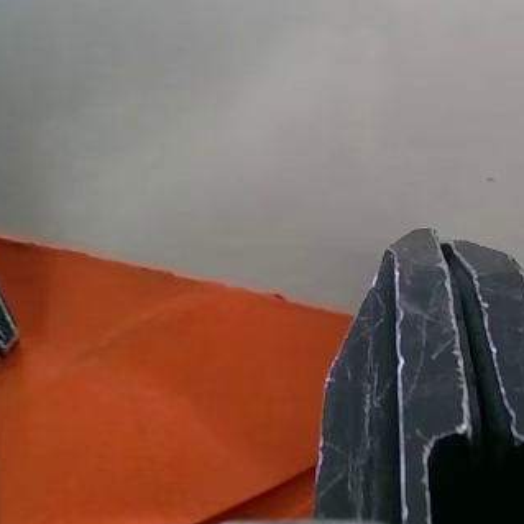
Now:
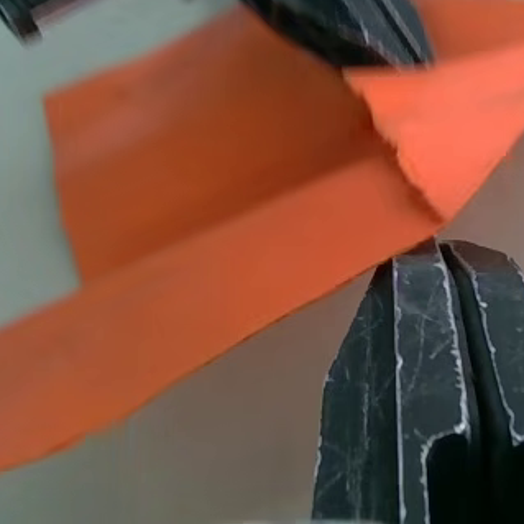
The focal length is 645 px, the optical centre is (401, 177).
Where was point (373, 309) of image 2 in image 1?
on the gripper
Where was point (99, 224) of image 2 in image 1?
out of view
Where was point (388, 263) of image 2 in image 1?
on the gripper
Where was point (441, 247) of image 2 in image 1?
on the gripper
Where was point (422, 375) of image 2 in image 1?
on the gripper
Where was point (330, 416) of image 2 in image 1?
on the gripper
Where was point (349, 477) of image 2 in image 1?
on the gripper
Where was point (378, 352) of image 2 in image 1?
on the gripper
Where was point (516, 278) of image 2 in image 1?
on the gripper
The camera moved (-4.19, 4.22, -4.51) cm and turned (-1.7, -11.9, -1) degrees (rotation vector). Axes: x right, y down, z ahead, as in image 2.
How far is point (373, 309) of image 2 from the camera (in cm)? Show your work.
Same point in image 1: it moves with the camera, so can't triangulate
Depth by eye ≈ 7.3 cm
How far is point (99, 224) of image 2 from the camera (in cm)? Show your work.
Same point in image 1: out of view, so can't triangulate
Depth by eye ≈ 15.6 cm
